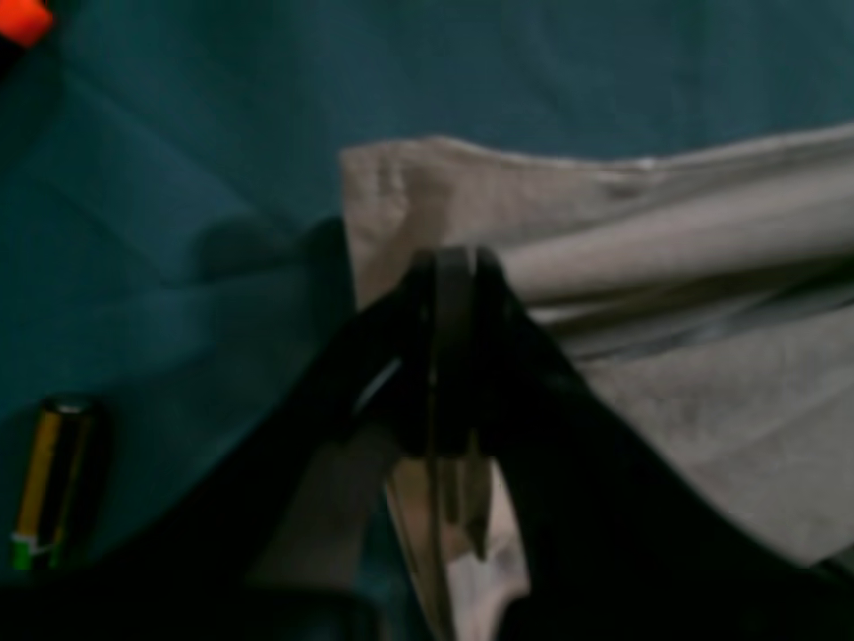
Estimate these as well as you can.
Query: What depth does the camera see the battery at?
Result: Maybe 5.5 inches.
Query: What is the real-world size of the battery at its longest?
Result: It comes to about 2.1 inches.
